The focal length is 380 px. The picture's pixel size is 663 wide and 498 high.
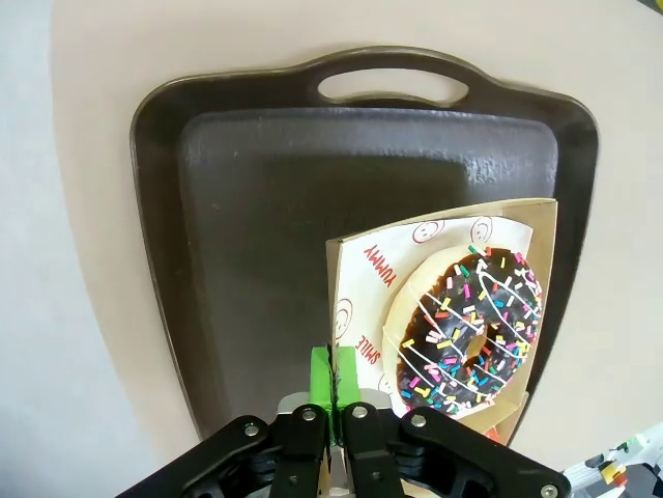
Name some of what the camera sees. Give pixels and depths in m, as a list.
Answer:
- box (363,285): 0.145 m

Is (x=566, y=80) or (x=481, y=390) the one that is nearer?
(x=481, y=390)

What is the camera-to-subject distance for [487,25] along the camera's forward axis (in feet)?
0.62

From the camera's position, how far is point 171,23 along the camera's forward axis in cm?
17.2

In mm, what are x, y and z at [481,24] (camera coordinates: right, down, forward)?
(94, -143, 189)

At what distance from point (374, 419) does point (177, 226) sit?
168 mm

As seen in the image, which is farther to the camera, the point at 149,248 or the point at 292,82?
the point at 149,248

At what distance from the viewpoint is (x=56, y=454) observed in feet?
0.99

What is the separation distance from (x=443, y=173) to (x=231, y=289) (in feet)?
0.50

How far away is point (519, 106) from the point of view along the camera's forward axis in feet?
0.64

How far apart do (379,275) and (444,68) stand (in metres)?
0.12

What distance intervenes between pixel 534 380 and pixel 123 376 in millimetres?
342

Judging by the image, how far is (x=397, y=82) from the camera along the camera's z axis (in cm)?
19.8

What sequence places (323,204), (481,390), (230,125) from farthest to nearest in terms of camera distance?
(323,204) > (230,125) > (481,390)

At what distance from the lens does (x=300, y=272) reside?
237 mm

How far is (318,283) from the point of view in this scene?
0.793 feet

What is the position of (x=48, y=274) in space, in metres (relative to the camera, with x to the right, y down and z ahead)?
(-0.208, 0.015, 0.220)

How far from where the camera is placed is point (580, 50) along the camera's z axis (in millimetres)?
198
